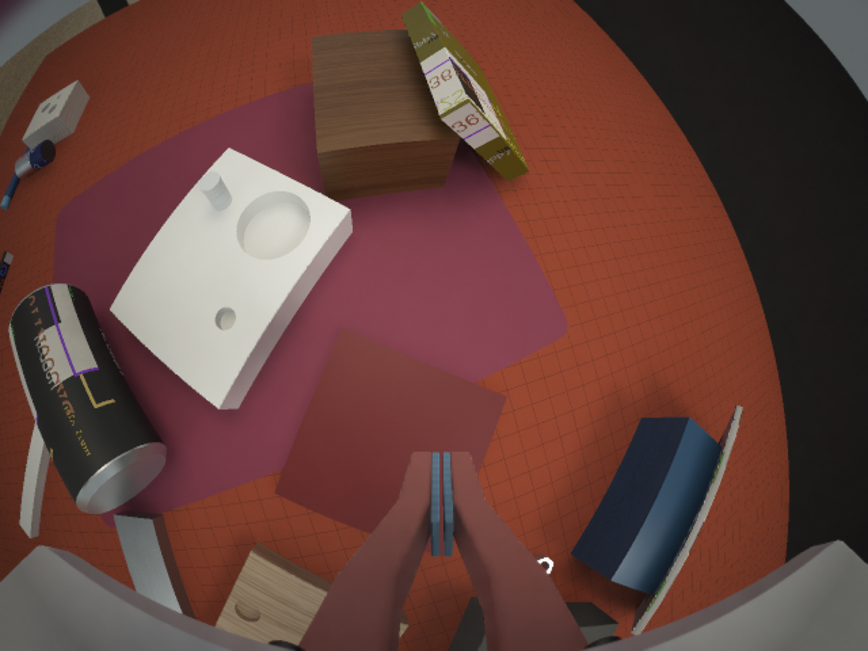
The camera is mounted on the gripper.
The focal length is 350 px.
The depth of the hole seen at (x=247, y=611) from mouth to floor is 0.004 m.
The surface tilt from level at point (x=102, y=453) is 36 deg.
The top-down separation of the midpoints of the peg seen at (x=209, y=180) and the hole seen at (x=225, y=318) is 0.071 m.
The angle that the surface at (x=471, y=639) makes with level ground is 90 deg.
